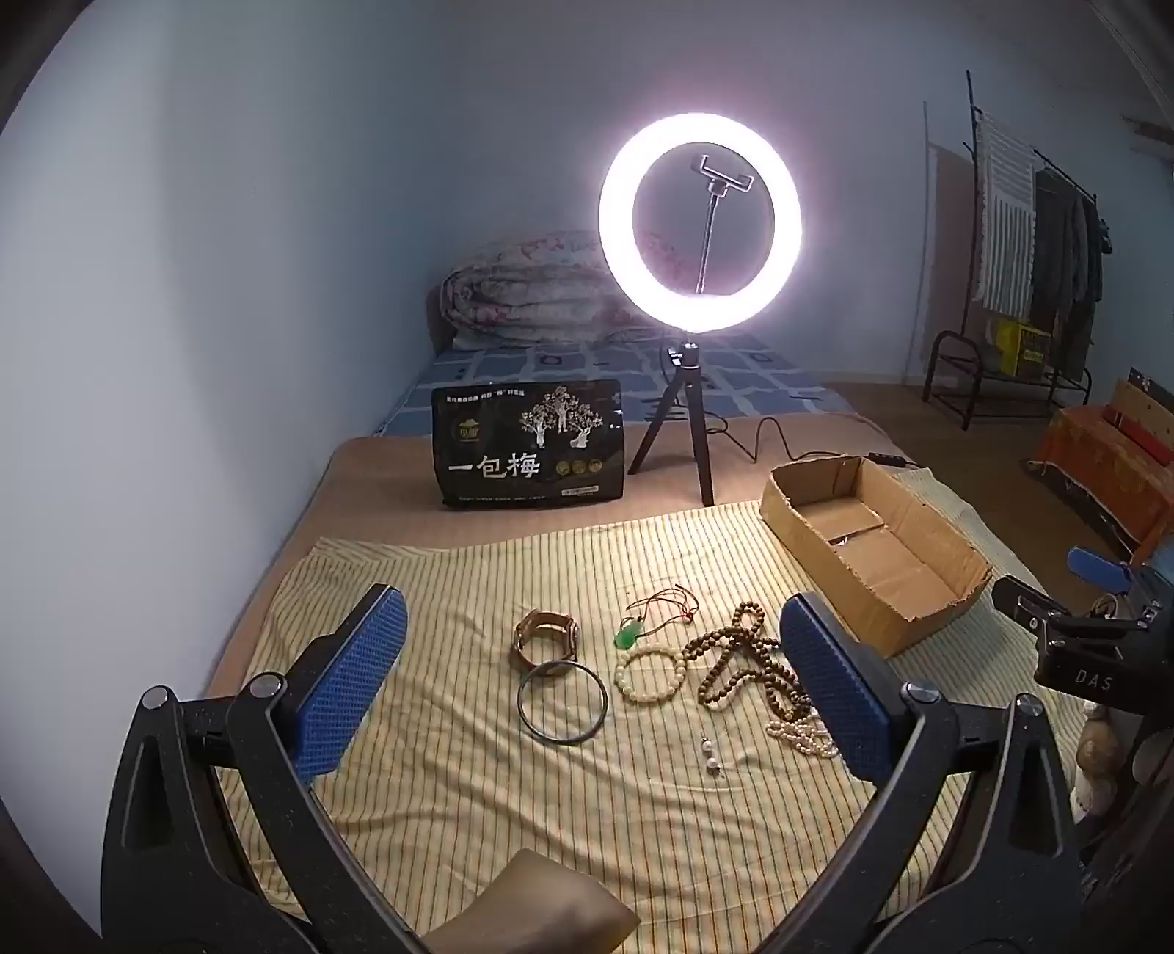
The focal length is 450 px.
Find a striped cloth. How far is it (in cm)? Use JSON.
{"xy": [442, 787], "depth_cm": 25.7}
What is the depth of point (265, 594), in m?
0.40
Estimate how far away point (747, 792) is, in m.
0.25
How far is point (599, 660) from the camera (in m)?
0.37
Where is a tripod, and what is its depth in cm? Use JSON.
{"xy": [687, 362], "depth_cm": 53.7}
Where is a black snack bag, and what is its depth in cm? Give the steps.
Position in the image: (532, 442)
Edge pixels: (433, 447), (623, 441)
Apparent span = sqrt((623 - 433)^2 + (447 - 441)^2) = 190 px
Physical span ≈ 23.7 cm
Depth = focal length * physical span / apparent span = 450 * 23.7 / 190 = 56.1 cm
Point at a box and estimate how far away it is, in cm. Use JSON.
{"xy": [894, 568], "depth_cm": 42.5}
